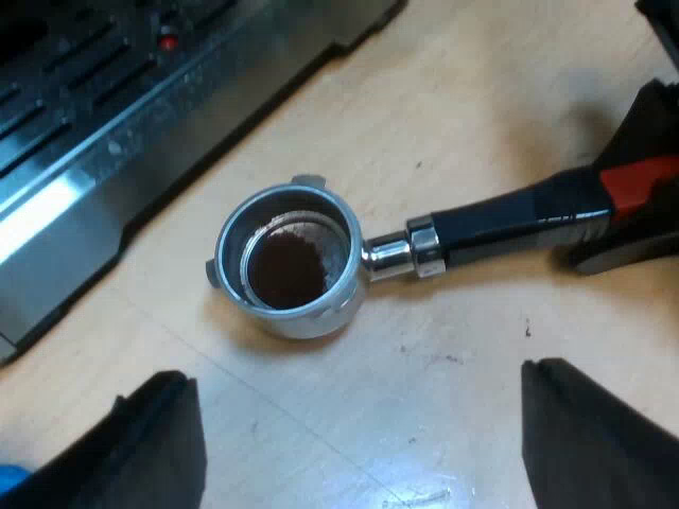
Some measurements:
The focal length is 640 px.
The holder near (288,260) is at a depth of 11.0 inches.
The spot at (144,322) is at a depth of 11.2 inches.
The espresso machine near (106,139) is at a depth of 10.4 inches.
